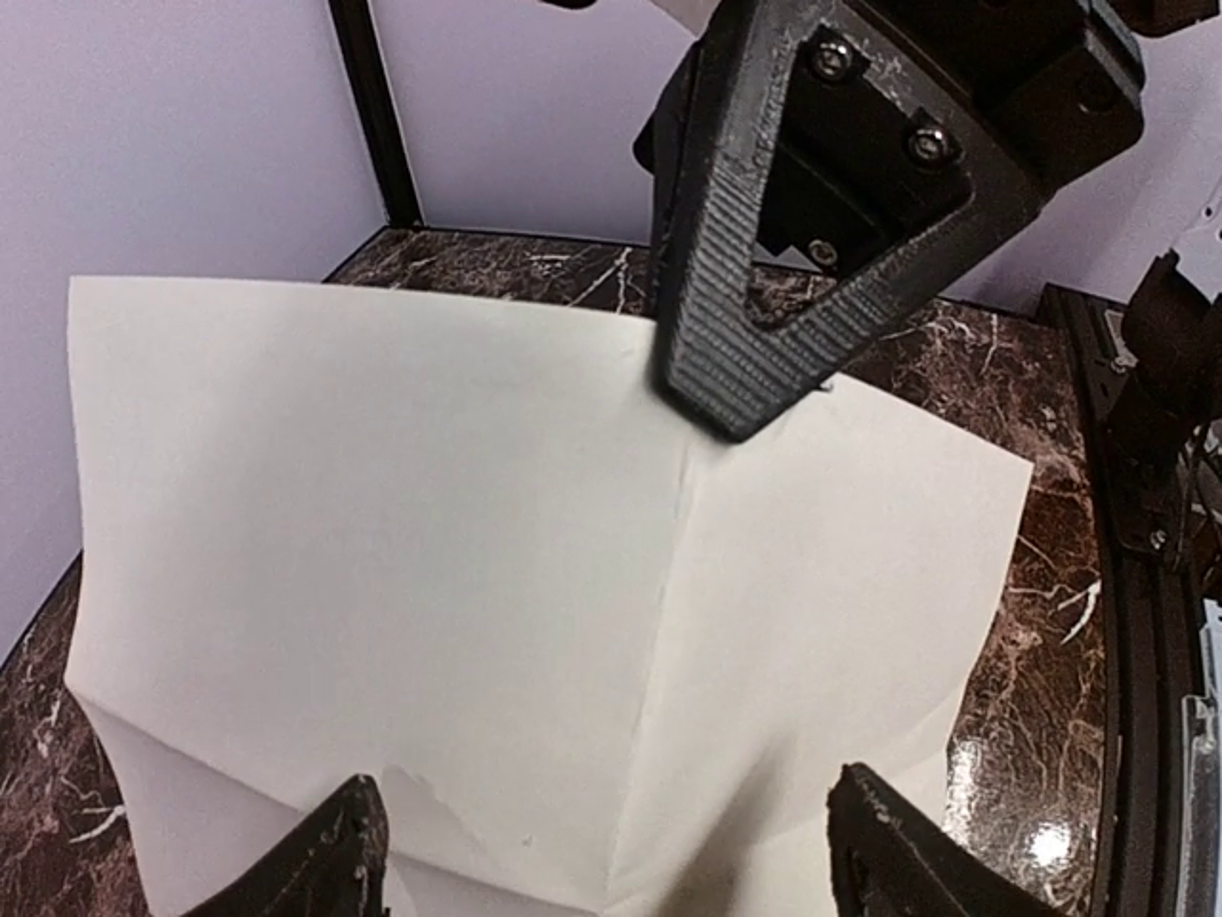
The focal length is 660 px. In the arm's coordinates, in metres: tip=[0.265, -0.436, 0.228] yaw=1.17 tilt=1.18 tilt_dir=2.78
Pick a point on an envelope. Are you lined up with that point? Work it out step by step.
Envelope: pixel (413, 543)
Where the gripper would land, going straight down: (610, 808)
Offset right in the image ≈ -0.025 m
Offset up in the image ≈ 0.030 m
Image right, in the arm's axes = (cos(yaw), sin(yaw)) = (cos(1.17), sin(1.17)) = (0.390, 0.921)
Image up, in the arm's axes = (-sin(yaw), cos(yaw)) = (-0.921, 0.390)
Move = offset right * image right + offset up * image up = -0.025 * (0.390, 0.921) + 0.030 * (-0.921, 0.390) = (-0.037, -0.011) m
New position = tip + move = (0.265, -0.436) + (-0.037, -0.011) = (0.228, -0.447) m
Distance to move = sqrt((-0.037)^2 + (-0.011)^2) = 0.039 m
Lined up (within 0.02 m)? 0.039 >= 0.02, so no
